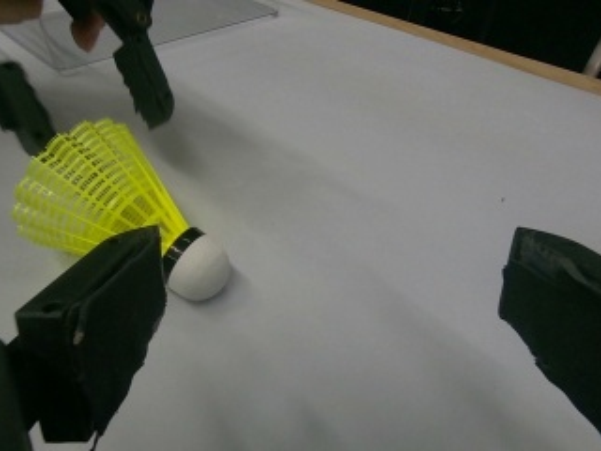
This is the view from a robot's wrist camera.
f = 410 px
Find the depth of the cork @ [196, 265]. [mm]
160 mm
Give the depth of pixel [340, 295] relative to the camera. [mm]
182 mm
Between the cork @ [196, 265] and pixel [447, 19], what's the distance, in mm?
1182 mm
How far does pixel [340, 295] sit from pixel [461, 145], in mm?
155 mm
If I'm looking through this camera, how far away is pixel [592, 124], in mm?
303 mm
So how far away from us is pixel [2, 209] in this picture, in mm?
211 mm
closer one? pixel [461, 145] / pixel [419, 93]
Pixel [461, 145]
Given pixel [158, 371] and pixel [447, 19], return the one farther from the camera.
Pixel [447, 19]
